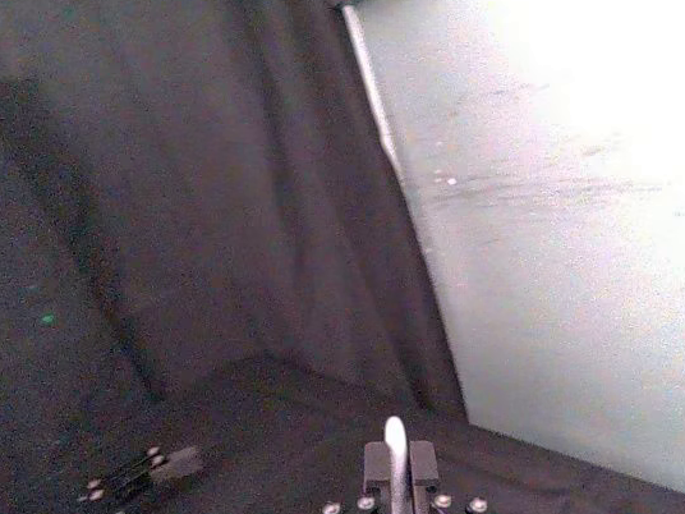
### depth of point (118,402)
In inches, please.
29.4in

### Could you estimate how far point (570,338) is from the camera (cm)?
71.3cm

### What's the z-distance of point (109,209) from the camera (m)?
0.722m

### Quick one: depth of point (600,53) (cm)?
54.3cm

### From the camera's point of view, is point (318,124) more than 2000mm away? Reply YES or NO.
NO

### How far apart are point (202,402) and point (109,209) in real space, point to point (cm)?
30.4cm

